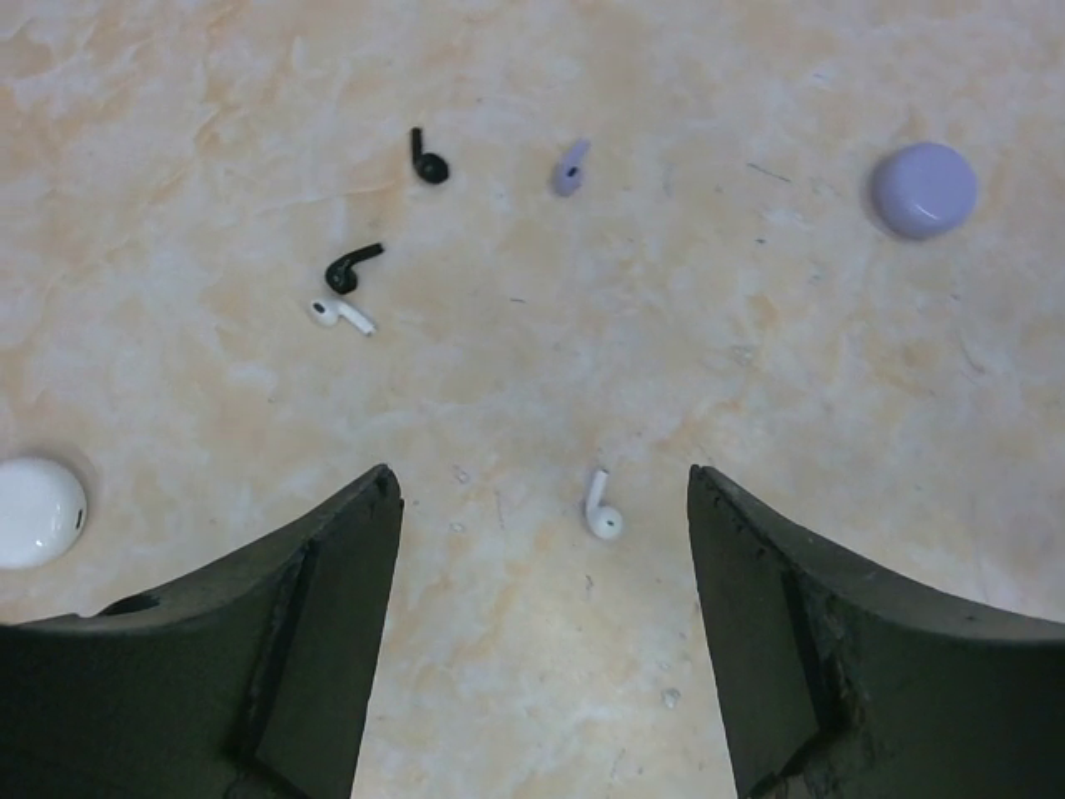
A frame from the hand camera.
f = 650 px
**Question:** Calculate the distance from the white round case located at (x=37, y=510) to the lavender round case located at (x=924, y=188). Use cm. A rough figure will do.
**Answer:** Between the white round case located at (x=37, y=510) and the lavender round case located at (x=924, y=188), the distance is 45cm.

**Question:** How about the lavender round case located at (x=924, y=188), does it exceed 12cm across? (Y/N)
**Answer:** N

**Question:** What's the z-distance of the purple earbud located at (x=569, y=167) from the camera? Use cm. A rough figure will do.
**Answer:** Along the camera's viewing axis, the purple earbud located at (x=569, y=167) is 32cm out.

**Question:** Estimate, in the real 3D scene, the distance from the white earbud located at (x=596, y=510) to the purple earbud located at (x=569, y=167). Use cm. A rough figure will do.
**Answer:** The straight-line distance between the white earbud located at (x=596, y=510) and the purple earbud located at (x=569, y=167) is 17cm.

